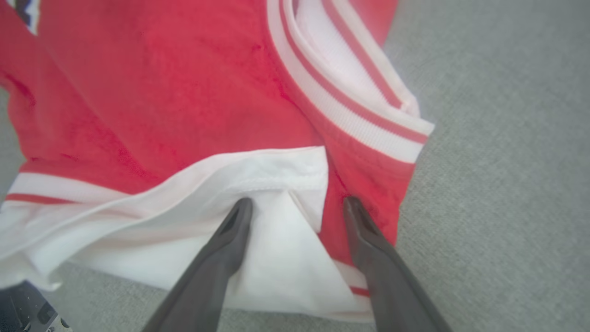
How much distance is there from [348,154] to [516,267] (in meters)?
0.087

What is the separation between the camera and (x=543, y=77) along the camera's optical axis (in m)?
0.106

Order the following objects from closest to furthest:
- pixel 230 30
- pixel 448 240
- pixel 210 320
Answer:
pixel 210 320
pixel 448 240
pixel 230 30

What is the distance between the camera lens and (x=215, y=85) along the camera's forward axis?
0.113 metres

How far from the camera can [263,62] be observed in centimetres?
11.3

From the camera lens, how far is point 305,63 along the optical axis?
0.339 feet

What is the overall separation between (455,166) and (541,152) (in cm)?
4.4

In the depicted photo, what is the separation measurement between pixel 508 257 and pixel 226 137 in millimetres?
137

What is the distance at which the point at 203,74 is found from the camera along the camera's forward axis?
11.4cm

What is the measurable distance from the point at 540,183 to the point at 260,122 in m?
0.131

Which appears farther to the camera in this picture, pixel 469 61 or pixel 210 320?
pixel 469 61

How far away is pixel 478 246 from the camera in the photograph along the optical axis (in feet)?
0.312

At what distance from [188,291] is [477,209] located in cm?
11.4

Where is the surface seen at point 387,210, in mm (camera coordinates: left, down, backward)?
(-39, 19, -96)

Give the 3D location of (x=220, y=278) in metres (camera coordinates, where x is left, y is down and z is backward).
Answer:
(0.023, 0.035, -0.071)

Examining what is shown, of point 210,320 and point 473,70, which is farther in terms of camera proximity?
point 473,70

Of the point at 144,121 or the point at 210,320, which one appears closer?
the point at 210,320

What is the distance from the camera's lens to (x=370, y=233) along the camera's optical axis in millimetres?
81

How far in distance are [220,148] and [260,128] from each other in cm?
2.2

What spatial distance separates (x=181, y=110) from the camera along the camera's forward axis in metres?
0.114

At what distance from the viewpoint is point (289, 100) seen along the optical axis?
0.110 meters

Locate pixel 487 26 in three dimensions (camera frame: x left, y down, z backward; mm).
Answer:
(-96, -69, -109)

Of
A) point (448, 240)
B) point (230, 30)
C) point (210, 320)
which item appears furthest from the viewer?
point (230, 30)
